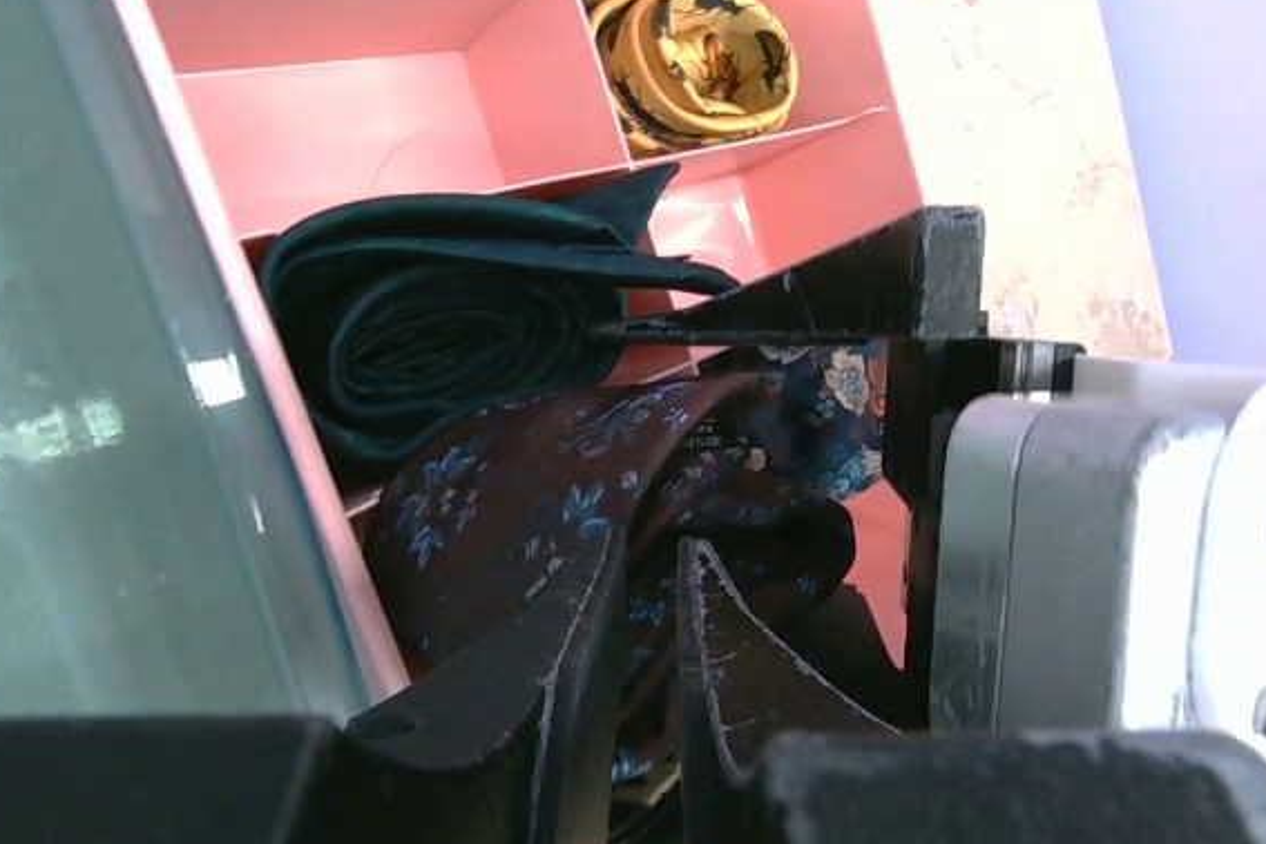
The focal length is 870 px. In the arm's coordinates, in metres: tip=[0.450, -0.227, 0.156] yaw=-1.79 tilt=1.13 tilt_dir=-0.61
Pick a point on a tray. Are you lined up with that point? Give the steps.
Tray: pixel (322, 81)
Spot straight below the gripper: (626, 550)
Offset right in the picture ~ -0.023 m
Offset up in the picture ~ 0.136 m
Picture right, in the arm's axes = (cos(yaw), sin(yaw)) = (cos(-1.79), sin(-1.79)) = (-0.217, -0.976)
Picture up, in the arm's axes = (-sin(yaw), cos(yaw)) = (0.976, -0.217)
Move = offset right * picture right + offset up * picture up = -0.023 * (-0.217, -0.976) + 0.136 * (0.976, -0.217) = (0.138, -0.007) m
Goal = tip + move = (0.450, -0.227) + (0.138, -0.007) = (0.588, -0.234) m
Length of the move = sqrt(0.138**2 + (-0.007)**2) = 0.138 m
Lined up (within 0.02 m)? 0.138 >= 0.02, so no
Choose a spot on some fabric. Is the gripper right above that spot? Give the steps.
Fabric: pixel (699, 63)
Spot straight below the gripper: (626, 550)
Offset right in the picture ~ 0.072 m
Offset up in the picture ~ 0.148 m
Picture right, in the arm's axes = (cos(yaw), sin(yaw)) = (cos(-1.79), sin(-1.79)) = (-0.217, -0.976)
Picture up, in the arm's axes = (-sin(yaw), cos(yaw)) = (0.976, -0.217)
Move = offset right * picture right + offset up * picture up = 0.072 * (-0.217, -0.976) + 0.148 * (0.976, -0.217) = (0.129, -0.102) m
Goal = tip + move = (0.450, -0.227) + (0.129, -0.102) = (0.579, -0.329) m
Length of the move = sqrt(0.129**2 + (-0.102)**2) = 0.164 m
Lined up (within 0.02 m)? 0.164 >= 0.02, so no
